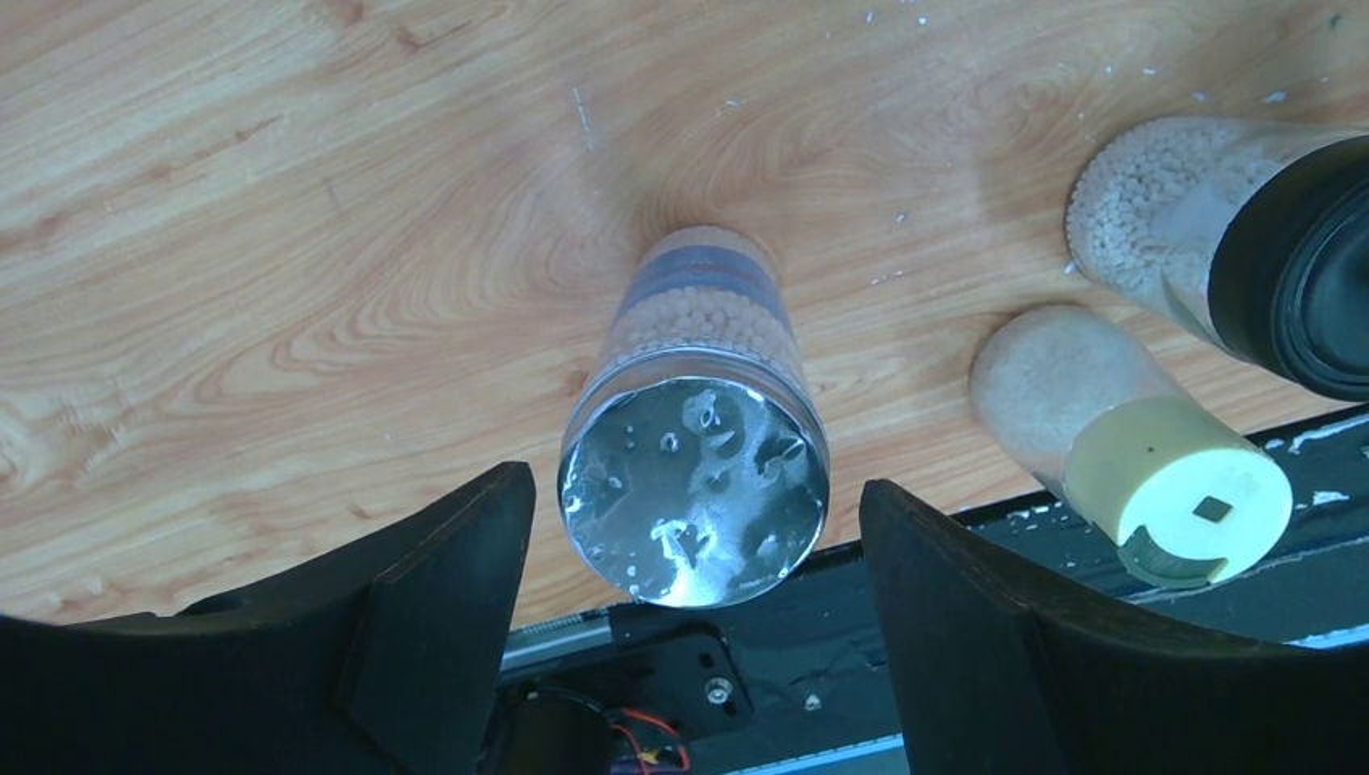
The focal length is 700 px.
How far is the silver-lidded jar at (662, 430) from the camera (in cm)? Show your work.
Actual span ≈ 5.2 cm
Edge pixels: (561, 463), (804, 386)
Span in the image = √((804 - 561)² + (463 - 386)²) = 255 px
Depth = focal length × actual span / span in the image = 700 × 5.2 / 255 = 14.3 cm
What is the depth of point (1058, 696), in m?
0.065
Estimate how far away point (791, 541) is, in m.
0.144
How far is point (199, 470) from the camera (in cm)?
32.2
